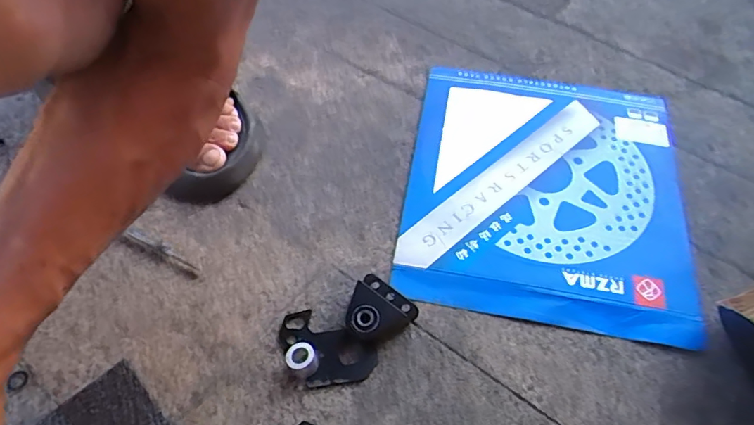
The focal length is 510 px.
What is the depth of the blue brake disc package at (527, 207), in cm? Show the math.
Endpoints: (389, 274), (705, 326)
True size ≈ 29.1 cm
Apparent size = √((705 − 389)² + (326 − 274)²) = 320 px
Distance from the camera = focal length × true size ÷ apparent size = 510 × 29.1 ÷ 320 = 46.4 cm
